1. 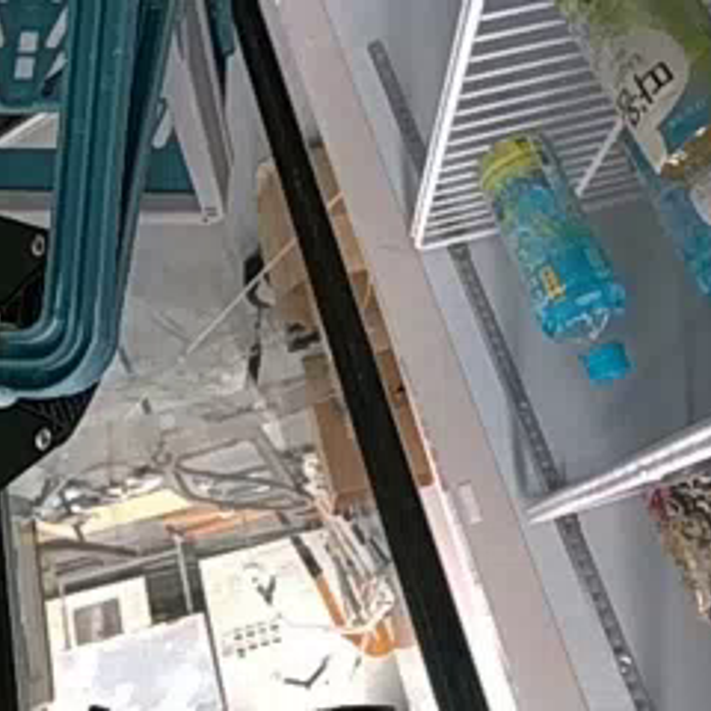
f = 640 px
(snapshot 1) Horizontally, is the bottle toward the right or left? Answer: right
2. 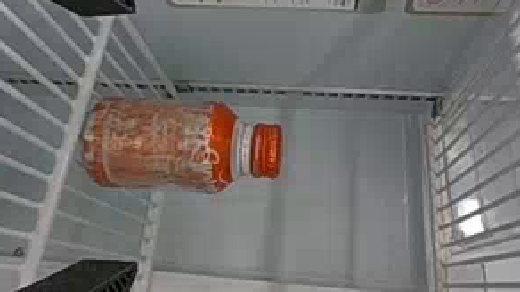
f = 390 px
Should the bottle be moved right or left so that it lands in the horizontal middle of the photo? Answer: right
